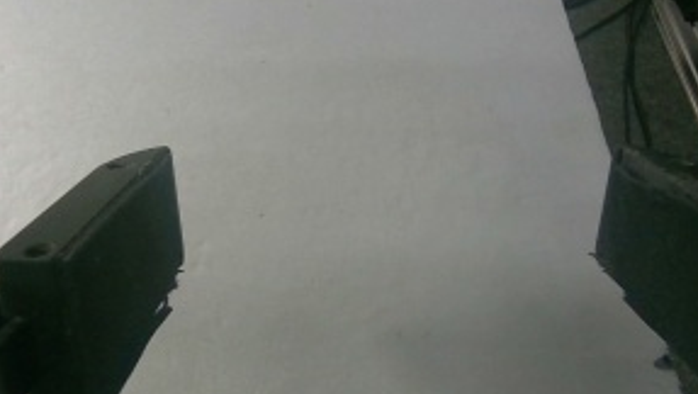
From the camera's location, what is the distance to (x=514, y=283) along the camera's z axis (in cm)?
12.2

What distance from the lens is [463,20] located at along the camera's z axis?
162 millimetres

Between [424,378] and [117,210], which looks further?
[424,378]

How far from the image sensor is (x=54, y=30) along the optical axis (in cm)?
16.0

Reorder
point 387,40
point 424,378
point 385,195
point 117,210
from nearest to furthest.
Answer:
point 117,210 → point 424,378 → point 385,195 → point 387,40

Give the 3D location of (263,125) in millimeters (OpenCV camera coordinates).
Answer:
(-23, -20, 143)

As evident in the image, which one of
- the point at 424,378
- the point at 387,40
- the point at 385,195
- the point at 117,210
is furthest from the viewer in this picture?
the point at 387,40

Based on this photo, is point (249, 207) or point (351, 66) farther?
point (351, 66)

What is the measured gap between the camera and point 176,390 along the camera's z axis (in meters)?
0.112

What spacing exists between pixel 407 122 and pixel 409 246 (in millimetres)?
36

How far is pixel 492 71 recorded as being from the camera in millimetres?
152

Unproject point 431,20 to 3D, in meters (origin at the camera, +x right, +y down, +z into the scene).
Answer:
(0.026, -0.055, 0.162)

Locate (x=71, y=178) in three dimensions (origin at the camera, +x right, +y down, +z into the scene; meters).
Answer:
(-0.071, -0.005, 0.136)

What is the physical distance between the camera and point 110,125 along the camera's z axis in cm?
14.4

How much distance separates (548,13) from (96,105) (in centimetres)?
13.8

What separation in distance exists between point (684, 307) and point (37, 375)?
0.290 feet

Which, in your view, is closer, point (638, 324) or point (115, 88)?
point (638, 324)

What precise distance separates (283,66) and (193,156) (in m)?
0.038

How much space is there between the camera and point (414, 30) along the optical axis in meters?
0.160

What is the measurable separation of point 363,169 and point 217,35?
0.064 meters

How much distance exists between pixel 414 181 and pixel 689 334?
71 mm

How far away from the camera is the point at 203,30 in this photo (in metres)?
0.160

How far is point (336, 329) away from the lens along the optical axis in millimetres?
117
